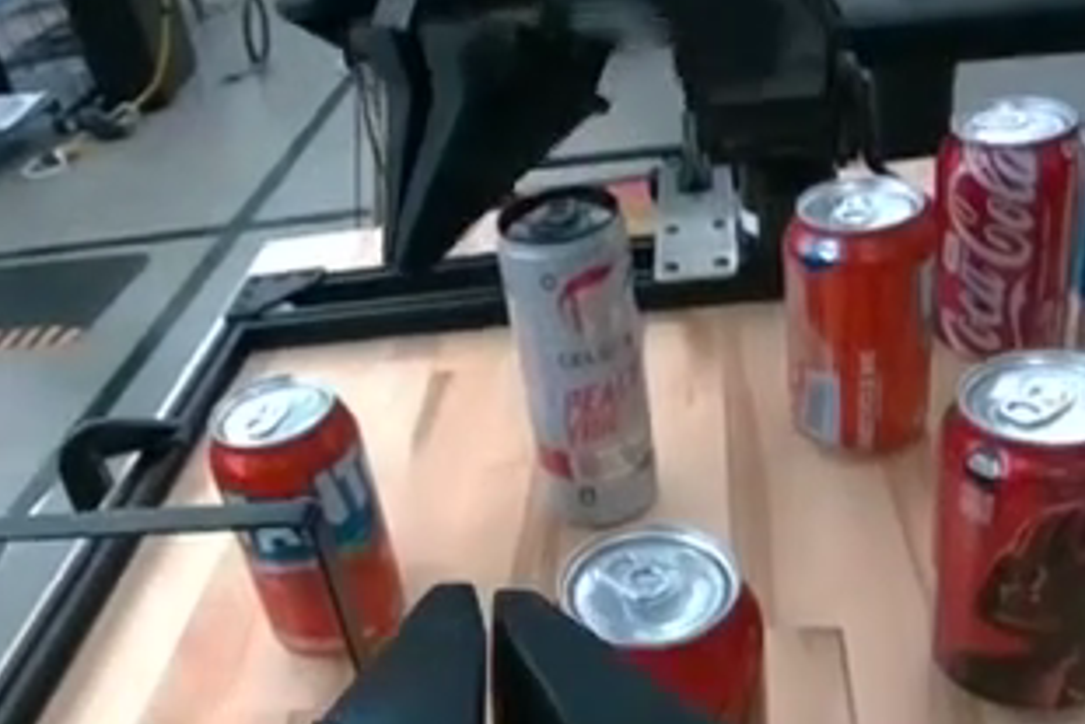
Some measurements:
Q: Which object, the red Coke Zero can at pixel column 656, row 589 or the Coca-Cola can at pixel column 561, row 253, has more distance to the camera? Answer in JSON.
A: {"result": "Coca-Cola can"}
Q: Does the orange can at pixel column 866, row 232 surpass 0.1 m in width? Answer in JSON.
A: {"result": false}
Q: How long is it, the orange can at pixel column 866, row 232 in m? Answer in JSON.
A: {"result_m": 0.131}
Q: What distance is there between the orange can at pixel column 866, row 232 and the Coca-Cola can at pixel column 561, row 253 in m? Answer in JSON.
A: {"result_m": 0.138}
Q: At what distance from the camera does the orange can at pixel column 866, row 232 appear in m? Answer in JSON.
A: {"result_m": 0.495}
